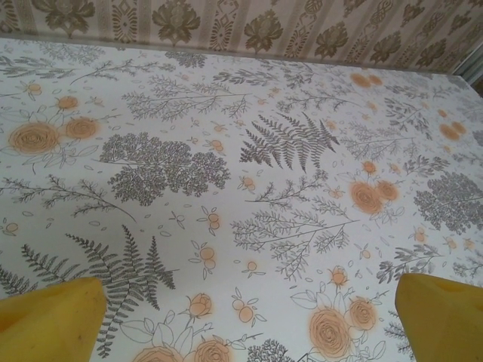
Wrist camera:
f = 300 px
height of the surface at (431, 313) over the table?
7.3 inches
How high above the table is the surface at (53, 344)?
6.4 inches
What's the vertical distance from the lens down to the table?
10.0 inches
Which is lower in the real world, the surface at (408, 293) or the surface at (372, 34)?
the surface at (372, 34)
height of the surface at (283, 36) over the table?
0.7 inches
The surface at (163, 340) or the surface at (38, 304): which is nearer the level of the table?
the surface at (163, 340)
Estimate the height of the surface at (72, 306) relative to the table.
6.3 inches
